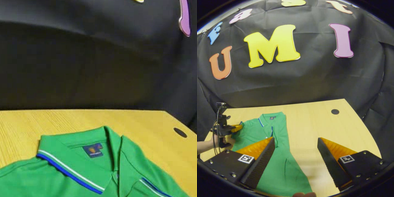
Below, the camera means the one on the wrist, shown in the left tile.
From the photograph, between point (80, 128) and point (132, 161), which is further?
point (80, 128)

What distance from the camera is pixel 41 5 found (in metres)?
0.287

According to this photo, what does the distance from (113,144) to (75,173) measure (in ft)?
0.341

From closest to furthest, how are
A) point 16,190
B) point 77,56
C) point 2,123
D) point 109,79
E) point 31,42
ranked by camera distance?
point 16,190, point 2,123, point 31,42, point 77,56, point 109,79

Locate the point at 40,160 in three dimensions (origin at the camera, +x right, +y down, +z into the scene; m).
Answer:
(-0.066, 0.083, 0.211)

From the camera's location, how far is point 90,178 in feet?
0.711

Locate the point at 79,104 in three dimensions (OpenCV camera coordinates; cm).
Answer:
(-4.1, 1.5, 42.2)

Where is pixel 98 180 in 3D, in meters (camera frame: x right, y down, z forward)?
(0.008, 0.107, 0.220)

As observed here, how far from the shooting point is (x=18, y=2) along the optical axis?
26.0cm

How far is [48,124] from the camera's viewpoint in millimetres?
299

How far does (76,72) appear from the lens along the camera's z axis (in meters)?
0.379

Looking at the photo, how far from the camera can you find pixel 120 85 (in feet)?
1.599

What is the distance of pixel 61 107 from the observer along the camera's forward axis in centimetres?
39.0

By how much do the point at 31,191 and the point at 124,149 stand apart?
6.68 inches

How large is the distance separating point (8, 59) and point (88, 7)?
19.9 cm

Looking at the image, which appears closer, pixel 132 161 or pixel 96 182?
pixel 96 182

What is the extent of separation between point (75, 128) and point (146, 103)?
1.134 ft

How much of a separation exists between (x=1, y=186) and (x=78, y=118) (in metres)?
0.220

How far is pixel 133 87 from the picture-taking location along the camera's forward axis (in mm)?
529

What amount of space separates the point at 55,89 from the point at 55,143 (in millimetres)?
147

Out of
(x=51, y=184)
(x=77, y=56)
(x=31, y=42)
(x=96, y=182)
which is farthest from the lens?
(x=77, y=56)

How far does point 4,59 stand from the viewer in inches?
10.87

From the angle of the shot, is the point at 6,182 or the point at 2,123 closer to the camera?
the point at 6,182
